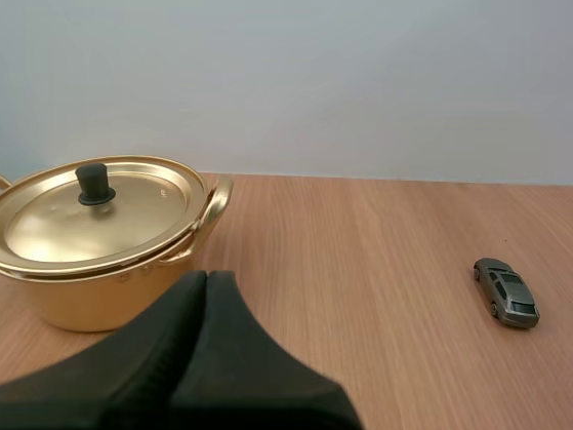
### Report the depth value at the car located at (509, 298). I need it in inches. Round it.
11

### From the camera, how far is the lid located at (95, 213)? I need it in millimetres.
286

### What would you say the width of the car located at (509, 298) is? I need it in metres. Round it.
0.03

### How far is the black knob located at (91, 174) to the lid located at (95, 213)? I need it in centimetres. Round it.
3

